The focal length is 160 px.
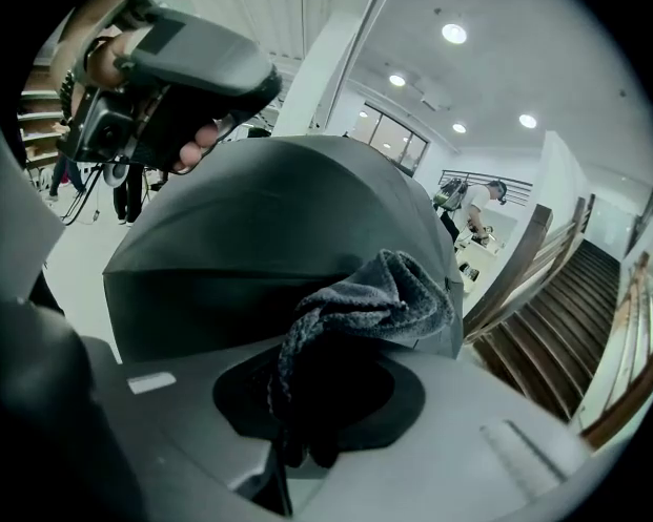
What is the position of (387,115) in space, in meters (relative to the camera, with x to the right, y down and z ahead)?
(2.494, -5.912, 4.802)

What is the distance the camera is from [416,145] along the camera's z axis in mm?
5507

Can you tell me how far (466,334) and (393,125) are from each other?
7.675m

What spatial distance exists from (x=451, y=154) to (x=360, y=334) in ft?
30.261

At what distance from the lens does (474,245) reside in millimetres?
1296

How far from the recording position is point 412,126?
16.090 feet

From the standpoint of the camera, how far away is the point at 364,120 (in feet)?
16.458

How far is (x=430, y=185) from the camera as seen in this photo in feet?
20.222

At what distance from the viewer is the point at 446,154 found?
539.5cm

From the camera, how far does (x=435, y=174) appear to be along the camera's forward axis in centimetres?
591.3

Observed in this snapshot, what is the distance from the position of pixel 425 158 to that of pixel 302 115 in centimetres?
726.2

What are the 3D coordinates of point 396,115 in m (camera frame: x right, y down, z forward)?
(2.871, -5.891, 4.703)

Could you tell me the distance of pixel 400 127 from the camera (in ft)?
16.880

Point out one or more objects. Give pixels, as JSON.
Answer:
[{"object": "bunched grey cloth", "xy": [380, 295]}]

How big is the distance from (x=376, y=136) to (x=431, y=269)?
7561mm
